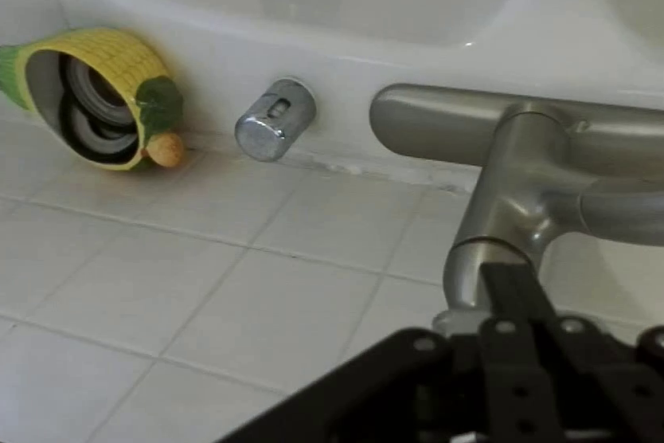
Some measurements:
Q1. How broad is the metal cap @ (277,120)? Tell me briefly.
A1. Maybe 4.2 centimetres.

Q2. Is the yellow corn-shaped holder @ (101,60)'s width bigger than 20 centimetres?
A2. Nope.

